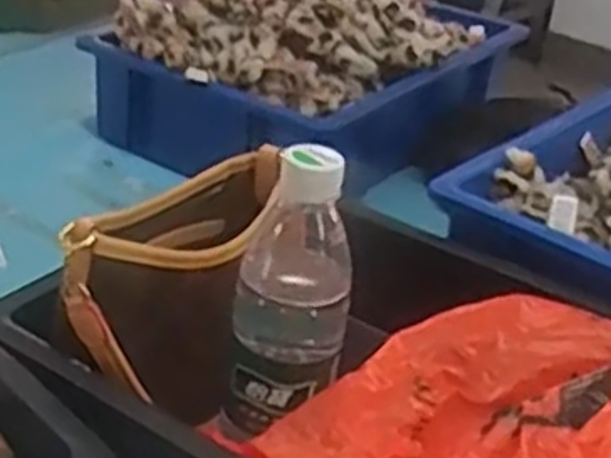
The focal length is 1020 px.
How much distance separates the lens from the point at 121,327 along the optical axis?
1.924 ft

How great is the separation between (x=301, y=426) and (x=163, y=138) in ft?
1.728

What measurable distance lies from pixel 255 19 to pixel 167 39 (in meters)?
0.114

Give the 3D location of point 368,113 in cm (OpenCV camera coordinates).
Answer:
(6.0, -11.1, 98.1)

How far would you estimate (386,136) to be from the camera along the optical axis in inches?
41.75

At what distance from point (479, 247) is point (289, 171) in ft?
1.084

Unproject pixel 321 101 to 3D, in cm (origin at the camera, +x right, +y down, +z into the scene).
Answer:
(1.6, -13.1, 105.0)

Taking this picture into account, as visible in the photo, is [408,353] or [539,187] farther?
[539,187]

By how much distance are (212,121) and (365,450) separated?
0.504 meters

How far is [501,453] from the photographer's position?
569mm

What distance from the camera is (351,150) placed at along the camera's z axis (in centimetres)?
99.5

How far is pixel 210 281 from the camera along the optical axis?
614 mm

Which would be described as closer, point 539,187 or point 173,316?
point 173,316

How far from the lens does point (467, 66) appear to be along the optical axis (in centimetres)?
115.9

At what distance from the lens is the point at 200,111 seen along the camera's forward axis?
3.244 feet

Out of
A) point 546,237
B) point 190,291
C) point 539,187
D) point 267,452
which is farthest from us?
point 539,187

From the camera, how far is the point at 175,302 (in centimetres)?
60.3

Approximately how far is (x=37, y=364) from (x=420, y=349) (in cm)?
22.9

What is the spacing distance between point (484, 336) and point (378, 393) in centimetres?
11.0

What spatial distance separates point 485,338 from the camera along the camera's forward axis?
0.664 m

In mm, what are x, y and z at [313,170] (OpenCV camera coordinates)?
(4, -30, 526)

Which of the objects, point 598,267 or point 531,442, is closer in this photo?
point 531,442

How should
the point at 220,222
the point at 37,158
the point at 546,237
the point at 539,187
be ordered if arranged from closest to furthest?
the point at 220,222
the point at 546,237
the point at 539,187
the point at 37,158
